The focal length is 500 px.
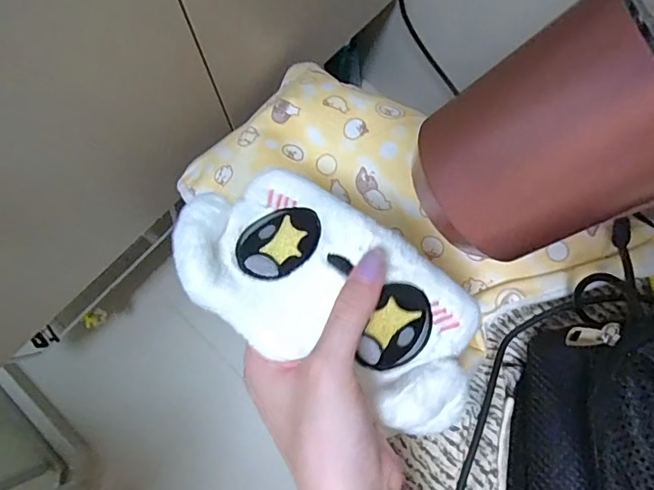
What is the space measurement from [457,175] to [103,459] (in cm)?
90.7

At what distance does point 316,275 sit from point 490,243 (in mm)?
85

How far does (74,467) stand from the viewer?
33.12 inches

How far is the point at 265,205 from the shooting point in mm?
292

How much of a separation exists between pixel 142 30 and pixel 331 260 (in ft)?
1.596

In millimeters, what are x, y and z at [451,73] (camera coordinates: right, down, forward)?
(182, -250, 722)

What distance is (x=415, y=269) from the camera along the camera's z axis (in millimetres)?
255

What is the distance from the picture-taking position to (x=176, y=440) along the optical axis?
3.083 feet

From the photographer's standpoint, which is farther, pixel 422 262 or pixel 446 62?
pixel 446 62

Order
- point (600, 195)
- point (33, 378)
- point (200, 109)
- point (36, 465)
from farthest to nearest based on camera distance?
point (33, 378), point (36, 465), point (200, 109), point (600, 195)

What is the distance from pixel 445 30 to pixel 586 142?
56.7 centimetres

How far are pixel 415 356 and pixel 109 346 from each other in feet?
2.655

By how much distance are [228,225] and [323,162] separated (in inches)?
6.35

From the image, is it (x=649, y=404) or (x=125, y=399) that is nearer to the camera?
(x=649, y=404)

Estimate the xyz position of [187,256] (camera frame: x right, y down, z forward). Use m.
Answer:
(-0.073, 0.006, 0.259)

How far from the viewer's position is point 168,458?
0.924 metres

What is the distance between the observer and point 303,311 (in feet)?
0.804

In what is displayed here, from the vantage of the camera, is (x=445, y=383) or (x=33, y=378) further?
(x=33, y=378)

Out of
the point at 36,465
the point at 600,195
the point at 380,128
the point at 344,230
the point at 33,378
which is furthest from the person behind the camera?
the point at 33,378

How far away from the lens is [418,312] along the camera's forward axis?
264 mm

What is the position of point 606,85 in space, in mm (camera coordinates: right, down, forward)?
(94, -54, 168)

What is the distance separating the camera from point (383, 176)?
1.342ft

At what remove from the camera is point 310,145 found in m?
0.425
